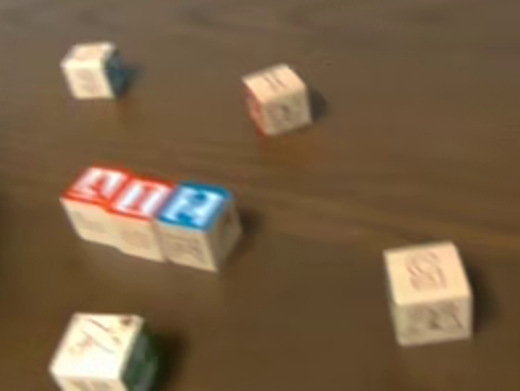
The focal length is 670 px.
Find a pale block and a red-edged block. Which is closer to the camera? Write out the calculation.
Pale block: pixel (105, 367), depth ~ 26.3 cm
Red-edged block: pixel (91, 193), depth ~ 35.0 cm
Comparison: 26.3 < 35.0
Closer: pale block
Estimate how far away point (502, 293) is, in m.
0.30
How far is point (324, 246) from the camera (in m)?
0.34
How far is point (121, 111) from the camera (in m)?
0.47
